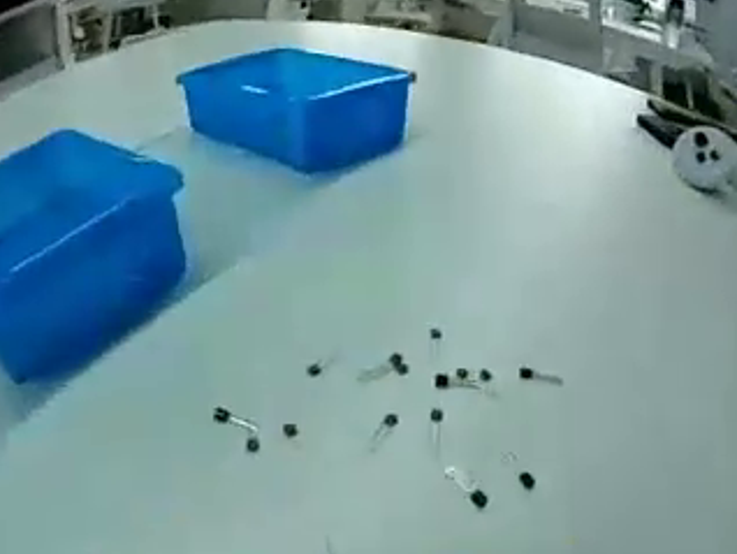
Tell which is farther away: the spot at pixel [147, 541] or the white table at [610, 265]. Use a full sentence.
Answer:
Between the spot at pixel [147, 541] and the white table at [610, 265], the more distant from the lens is the white table at [610, 265].
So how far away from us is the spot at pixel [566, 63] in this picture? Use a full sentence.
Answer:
Measured from the camera, the spot at pixel [566, 63] is 176.9 cm away.
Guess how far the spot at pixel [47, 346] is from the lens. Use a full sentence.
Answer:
In camera coordinates, the spot at pixel [47, 346] has a depth of 18.6 cm.
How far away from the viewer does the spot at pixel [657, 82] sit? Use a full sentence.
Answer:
Seen from the camera, the spot at pixel [657, 82] lies at a depth of 168.0 cm.
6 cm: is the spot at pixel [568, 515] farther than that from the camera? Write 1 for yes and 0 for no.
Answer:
1
